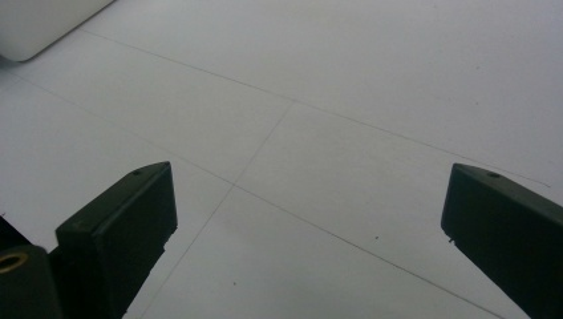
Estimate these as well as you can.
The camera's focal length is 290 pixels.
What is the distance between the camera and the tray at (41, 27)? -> ~13.1 in.
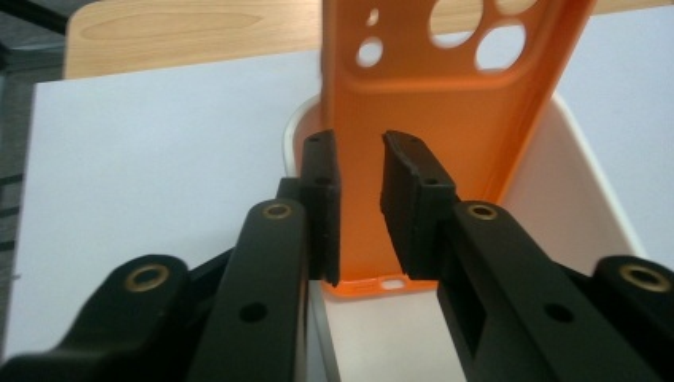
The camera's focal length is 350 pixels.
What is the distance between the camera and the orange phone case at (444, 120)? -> ~4.8 in.
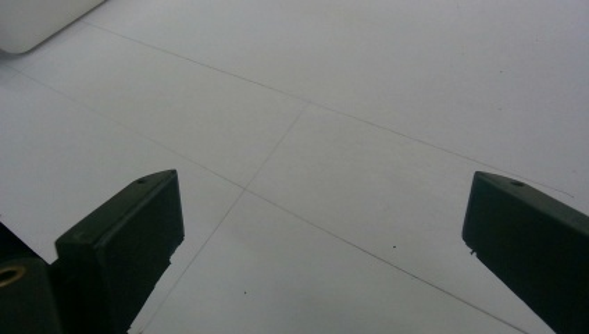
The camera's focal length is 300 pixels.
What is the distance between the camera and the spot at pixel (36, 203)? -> ~9.0 in.
